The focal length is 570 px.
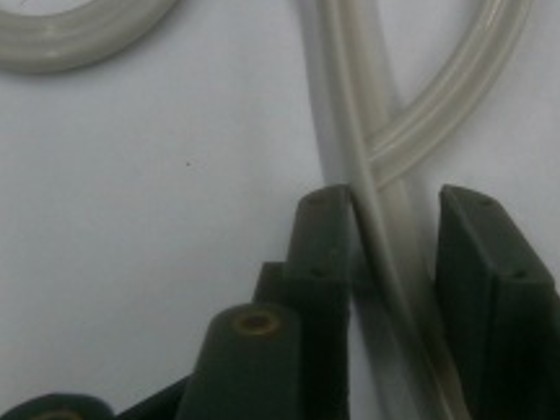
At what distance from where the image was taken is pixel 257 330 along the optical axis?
0.218 feet

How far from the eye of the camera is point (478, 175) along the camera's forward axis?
0.095 meters

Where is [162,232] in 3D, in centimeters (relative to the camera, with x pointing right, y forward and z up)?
(-2.0, 9.8, -0.4)

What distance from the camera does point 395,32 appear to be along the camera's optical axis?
0.101 meters

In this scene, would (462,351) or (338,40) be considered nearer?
(462,351)

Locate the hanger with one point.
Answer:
(382, 224)

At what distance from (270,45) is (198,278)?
0.043m

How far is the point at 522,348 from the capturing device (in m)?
0.069

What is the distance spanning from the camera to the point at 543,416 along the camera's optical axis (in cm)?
6.6

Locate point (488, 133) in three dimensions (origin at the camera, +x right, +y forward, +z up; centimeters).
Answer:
(3.7, 9.7, 1.4)

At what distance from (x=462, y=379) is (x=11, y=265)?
0.246 feet

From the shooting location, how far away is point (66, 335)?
97 millimetres

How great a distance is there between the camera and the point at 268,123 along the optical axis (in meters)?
0.100

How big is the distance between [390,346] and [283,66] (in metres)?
0.052

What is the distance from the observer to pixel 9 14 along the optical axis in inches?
4.06

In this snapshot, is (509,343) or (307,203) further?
(307,203)

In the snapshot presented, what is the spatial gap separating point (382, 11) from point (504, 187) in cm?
3.9
